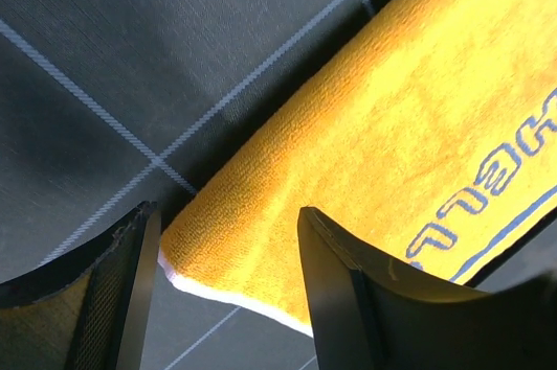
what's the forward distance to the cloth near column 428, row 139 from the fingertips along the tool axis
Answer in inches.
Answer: about 2 in
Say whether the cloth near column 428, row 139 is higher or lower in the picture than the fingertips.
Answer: higher
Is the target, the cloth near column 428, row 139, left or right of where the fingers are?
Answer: right
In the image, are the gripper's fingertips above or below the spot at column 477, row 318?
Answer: above
